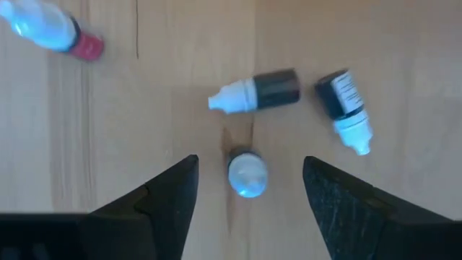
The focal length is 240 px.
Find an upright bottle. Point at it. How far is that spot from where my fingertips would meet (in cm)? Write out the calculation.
Where the fingertips would meet: pixel (253, 169), depth ≈ 10.9 cm
Upright bottle: pixel (247, 173), depth ≈ 10.1 cm
Ahead = object depth − fingertip depth = 10.1 − 10.9 = -0.8 cm
Right of the fingertips ≈ -0.3 cm
Down from the fingertips ≈ 0.0 cm
Straight-line distance = √(ahead² + right² + down²) = √((-0.8)² + (-0.3)² + 0.0²) = 0.9 cm
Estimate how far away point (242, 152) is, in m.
0.138
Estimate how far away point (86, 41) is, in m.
0.116
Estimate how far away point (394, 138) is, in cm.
14.1
